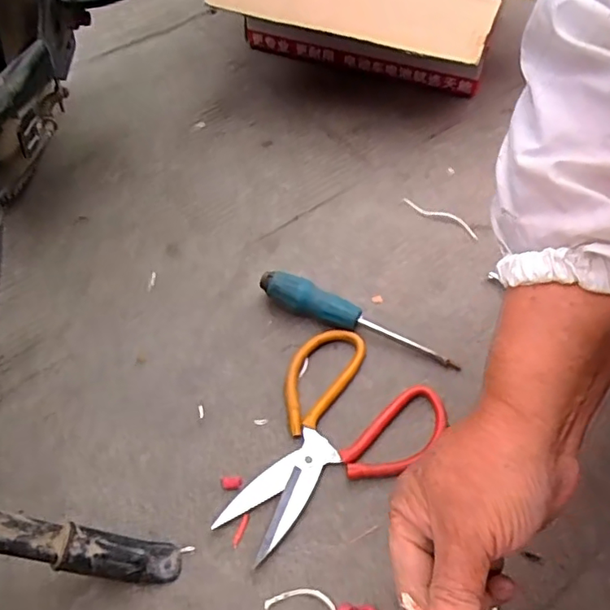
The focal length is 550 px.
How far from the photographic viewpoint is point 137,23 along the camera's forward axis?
780 mm

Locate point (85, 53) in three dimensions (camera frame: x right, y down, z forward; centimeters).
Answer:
(-29.1, -33.4, 73.2)

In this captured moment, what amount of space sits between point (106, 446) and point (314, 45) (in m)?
0.539

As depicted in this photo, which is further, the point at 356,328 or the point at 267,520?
the point at 356,328

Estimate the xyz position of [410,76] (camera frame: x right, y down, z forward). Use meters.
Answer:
(0.132, -0.285, 0.689)

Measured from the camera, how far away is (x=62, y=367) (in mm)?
490

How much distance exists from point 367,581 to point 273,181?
0.405 m

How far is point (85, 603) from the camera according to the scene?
0.394 metres

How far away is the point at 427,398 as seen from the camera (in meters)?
0.471

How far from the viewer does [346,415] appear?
46.6 cm

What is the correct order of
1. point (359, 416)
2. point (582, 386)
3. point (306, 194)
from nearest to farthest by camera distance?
1. point (582, 386)
2. point (359, 416)
3. point (306, 194)

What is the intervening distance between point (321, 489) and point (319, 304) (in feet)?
0.523

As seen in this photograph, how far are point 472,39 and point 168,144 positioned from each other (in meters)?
0.348

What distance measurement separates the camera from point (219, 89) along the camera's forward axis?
27.23 inches

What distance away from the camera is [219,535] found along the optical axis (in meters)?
0.416

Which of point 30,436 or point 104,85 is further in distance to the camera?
point 104,85

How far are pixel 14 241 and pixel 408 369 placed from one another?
1.346 ft

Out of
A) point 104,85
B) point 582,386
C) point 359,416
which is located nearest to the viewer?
point 582,386

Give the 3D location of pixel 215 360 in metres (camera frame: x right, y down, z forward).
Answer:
(-0.081, 0.050, 0.497)

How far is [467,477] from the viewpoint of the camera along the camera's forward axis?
25.6 centimetres

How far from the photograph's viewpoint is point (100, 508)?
1.402 feet

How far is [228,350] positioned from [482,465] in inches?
11.50

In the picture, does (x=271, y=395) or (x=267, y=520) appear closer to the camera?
(x=267, y=520)
